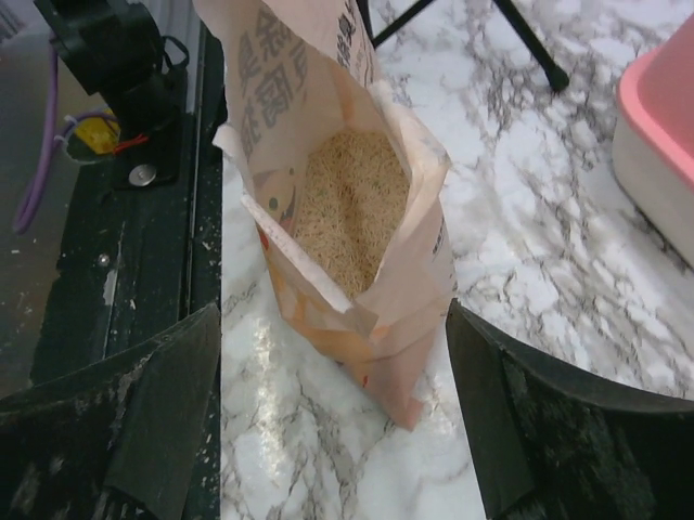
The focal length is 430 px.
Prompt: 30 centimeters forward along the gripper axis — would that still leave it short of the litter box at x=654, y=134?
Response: No.

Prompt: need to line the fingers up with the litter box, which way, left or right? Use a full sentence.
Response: From the hand's current position, the litter box is to the right.

